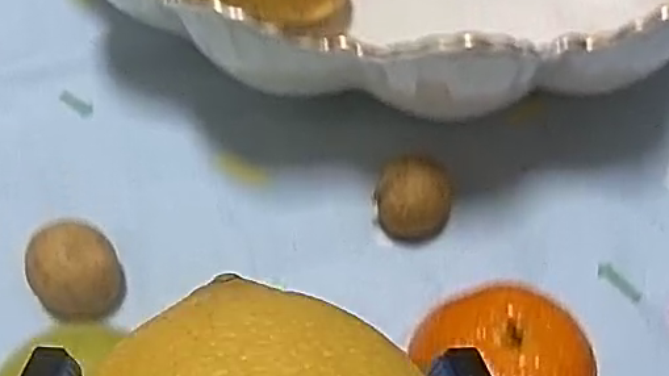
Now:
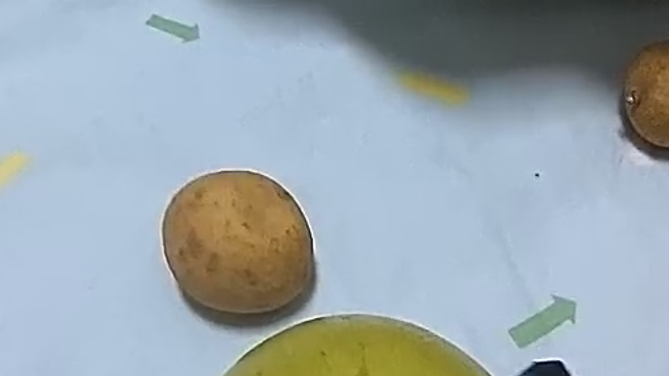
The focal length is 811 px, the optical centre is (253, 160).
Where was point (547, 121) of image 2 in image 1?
[321, 204]
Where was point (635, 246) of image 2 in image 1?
[353, 305]
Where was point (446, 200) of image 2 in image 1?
[225, 255]
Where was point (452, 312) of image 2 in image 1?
hidden
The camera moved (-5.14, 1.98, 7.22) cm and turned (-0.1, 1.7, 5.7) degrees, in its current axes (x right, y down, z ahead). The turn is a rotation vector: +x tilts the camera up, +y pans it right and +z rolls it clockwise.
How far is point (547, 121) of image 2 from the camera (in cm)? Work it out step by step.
Same point in image 1: (321, 204)
Lens distortion: too large to triangulate
Depth ≈ 17.0 cm
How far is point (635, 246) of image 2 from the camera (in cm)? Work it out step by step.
Same point in image 1: (353, 305)
Lens distortion: too large to triangulate
Depth ≈ 14.8 cm
